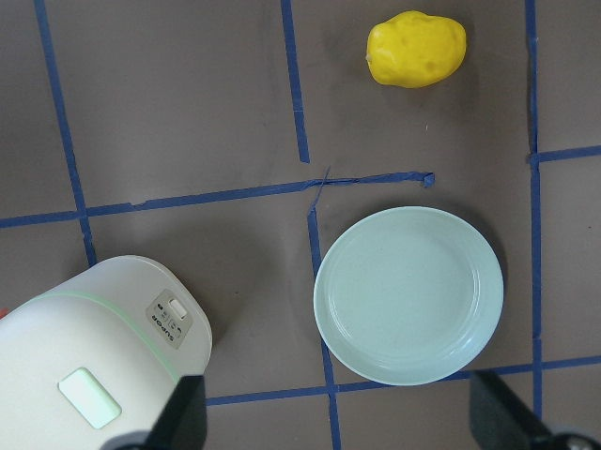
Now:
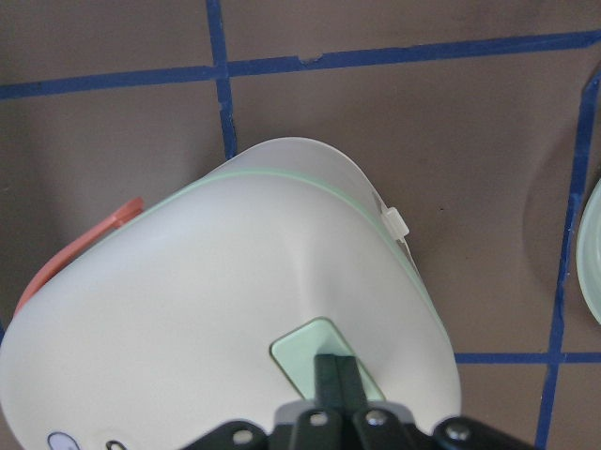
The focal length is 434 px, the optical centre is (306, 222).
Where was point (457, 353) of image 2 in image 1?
[266, 392]
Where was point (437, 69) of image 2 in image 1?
[217, 207]
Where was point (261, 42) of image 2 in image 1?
[106, 195]
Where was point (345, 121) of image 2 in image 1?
[165, 240]
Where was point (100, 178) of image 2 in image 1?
[3, 286]
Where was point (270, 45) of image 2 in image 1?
[112, 197]
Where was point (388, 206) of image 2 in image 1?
[201, 293]
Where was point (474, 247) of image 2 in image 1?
[262, 316]
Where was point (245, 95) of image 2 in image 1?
[99, 227]
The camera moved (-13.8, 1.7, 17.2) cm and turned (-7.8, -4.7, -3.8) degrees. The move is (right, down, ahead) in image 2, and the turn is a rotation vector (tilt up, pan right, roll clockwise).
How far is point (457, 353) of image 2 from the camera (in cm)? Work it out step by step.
In image 1: (266, 392)
Lens distortion: small
With the camera's turn undone = (266, 392) rotated by (7.8, 4.7, 3.8) degrees = (294, 325)
Disparity in x = 294 − 457 = -163 px
Pixels from centre = 294 − 306 = -12 px
Depth = (focal length × move right − pixels from centre × move ahead) ÷ disparity = (434 × (-13.8) − (-12) × 17.2) ÷ (-163) = (-5989.2 − (-206.4)) ÷ (-163) = -5782.8 ÷ (-163) = 35.5 cm
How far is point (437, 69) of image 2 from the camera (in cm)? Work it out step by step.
In image 1: (217, 207)
Lens distortion: small
With the camera's turn undone = (217, 207) rotated by (7.8, 4.7, 3.8) degrees = (256, 143)
Disparity in x = 256 − 437 = -181 px
Pixels from centre = 256 − 306 = -50 px
Depth = (focal length × move right − pixels from centre × move ahead) ÷ disparity = (434 × (-13.8) − (-50) × 17.2) ÷ (-181) = (-5989.2 − (-860)) ÷ (-181) = -5129.2 ÷ (-181) = 28.3 cm
